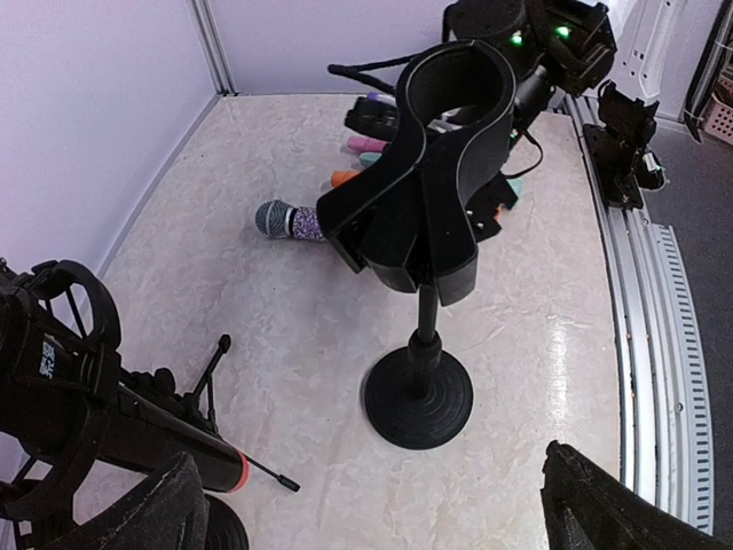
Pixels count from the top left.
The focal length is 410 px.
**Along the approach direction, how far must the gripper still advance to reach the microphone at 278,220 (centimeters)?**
That'd be 40.6 centimeters.

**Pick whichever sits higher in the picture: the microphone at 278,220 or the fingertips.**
The microphone at 278,220 is higher in the picture.

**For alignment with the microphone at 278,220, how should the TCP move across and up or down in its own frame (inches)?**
It's 4.3 inches to the left and 2.6 inches down.

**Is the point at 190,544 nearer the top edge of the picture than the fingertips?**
No.

